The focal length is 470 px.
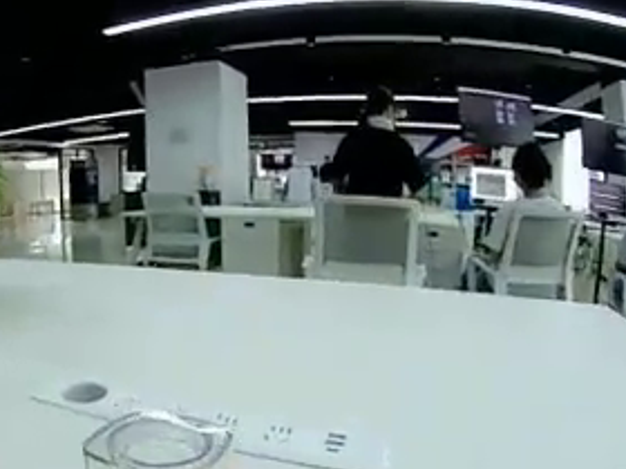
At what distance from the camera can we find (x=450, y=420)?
35.0 centimetres

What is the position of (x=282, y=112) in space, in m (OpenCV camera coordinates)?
(-0.342, -1.630, 6.208)

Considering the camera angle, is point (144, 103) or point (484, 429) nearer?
point (484, 429)

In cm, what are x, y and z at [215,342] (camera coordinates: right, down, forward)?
(-10.7, 12.1, 50.9)

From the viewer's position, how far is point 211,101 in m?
5.502

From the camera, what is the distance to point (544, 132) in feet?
19.719

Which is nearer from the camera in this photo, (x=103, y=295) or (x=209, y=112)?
(x=103, y=295)

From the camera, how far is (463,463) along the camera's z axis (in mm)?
288

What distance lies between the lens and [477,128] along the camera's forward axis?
290.8 cm

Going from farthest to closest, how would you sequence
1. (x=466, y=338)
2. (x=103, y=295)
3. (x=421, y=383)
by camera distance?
(x=103, y=295), (x=466, y=338), (x=421, y=383)

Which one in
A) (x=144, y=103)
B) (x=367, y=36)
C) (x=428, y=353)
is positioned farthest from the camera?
(x=144, y=103)

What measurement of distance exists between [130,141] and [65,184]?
3.160 feet

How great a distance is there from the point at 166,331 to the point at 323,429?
28.4 cm

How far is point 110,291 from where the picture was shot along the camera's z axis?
2.416ft

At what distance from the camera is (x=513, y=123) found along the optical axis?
292.3 centimetres

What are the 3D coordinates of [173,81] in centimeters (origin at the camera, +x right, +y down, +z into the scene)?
(-163.2, -195.0, 549.9)

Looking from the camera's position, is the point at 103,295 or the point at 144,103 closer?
the point at 103,295

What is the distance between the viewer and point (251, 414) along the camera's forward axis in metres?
0.345

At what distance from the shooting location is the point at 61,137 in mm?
5051

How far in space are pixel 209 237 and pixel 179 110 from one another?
114.67 inches

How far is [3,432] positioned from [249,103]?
629.8cm

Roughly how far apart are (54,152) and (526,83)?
20.391 feet

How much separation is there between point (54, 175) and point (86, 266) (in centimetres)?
480.5
